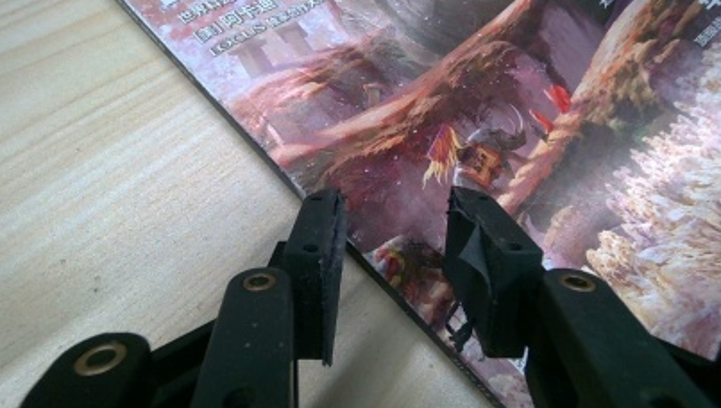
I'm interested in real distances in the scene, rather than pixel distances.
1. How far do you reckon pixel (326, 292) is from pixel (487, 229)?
Close to 0.034 metres.
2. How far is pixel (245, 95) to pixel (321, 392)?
Roughly 0.095 metres.
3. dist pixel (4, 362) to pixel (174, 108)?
roughly 0.079 metres
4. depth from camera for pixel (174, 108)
About 0.125 metres.
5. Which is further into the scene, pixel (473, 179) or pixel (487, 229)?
I'd go with pixel (473, 179).
